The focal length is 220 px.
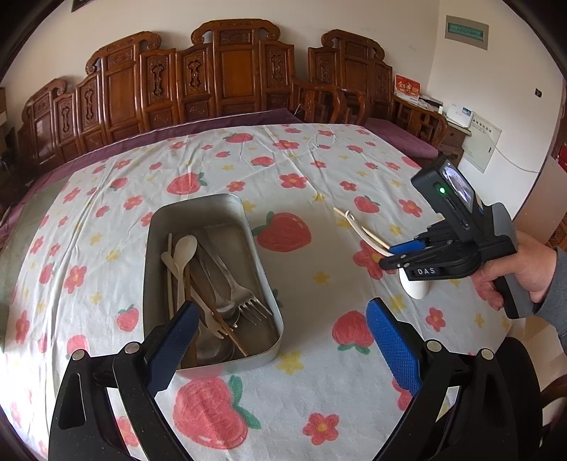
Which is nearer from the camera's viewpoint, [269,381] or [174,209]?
[269,381]

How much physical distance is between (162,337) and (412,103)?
1852 mm

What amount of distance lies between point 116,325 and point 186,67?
130.8 centimetres

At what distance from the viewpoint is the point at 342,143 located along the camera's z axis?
1.889 feet

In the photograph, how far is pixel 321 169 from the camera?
0.448m

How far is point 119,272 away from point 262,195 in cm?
26.2

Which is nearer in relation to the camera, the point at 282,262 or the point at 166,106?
the point at 282,262

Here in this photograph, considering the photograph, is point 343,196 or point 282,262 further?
point 343,196

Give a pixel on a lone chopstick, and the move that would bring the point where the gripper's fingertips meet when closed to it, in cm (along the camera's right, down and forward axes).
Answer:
(369, 232), offset (13.3, -4.8, 19.0)

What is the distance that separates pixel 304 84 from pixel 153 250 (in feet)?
3.708

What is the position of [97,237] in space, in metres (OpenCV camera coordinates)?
(-0.327, -0.007, 0.280)

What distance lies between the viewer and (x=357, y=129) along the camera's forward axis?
699 mm

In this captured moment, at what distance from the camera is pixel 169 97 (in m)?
0.908

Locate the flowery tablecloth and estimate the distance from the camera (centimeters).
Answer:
(312, 397), 16.8 centimeters

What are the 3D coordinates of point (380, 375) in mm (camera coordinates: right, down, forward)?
(102, 140, 182)

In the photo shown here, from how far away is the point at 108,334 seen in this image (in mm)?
181

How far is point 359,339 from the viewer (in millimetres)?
211

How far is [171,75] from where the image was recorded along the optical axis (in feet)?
2.752

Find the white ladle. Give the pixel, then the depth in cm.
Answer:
(415, 287), 24.4 cm

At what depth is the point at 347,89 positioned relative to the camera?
780 mm

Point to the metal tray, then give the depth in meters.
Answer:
[241,251], 0.284 meters
